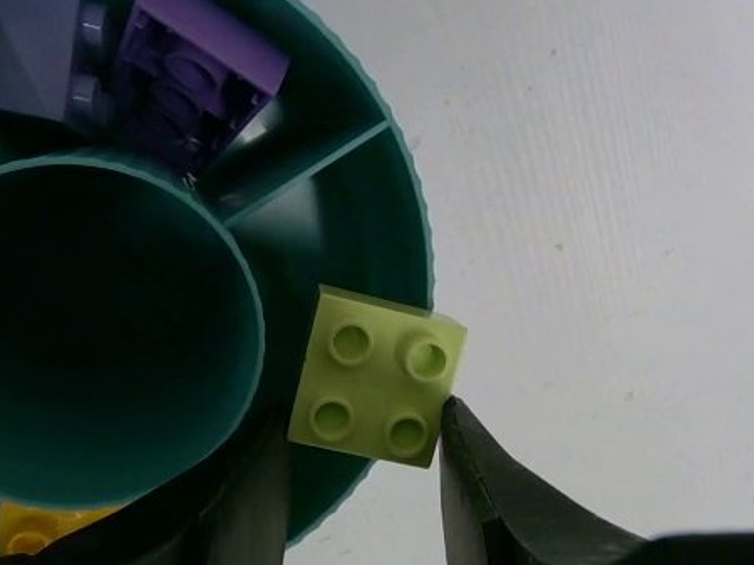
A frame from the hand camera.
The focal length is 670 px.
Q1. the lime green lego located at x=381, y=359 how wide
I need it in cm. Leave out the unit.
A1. 3.0

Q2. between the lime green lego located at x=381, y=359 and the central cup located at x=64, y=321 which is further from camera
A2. central cup

